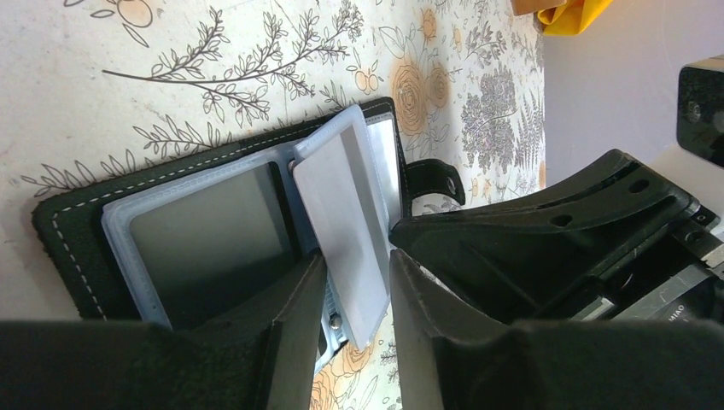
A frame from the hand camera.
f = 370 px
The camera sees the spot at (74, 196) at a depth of 88mm.
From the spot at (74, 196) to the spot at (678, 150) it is 251mm.
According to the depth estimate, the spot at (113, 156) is 98mm from the camera.
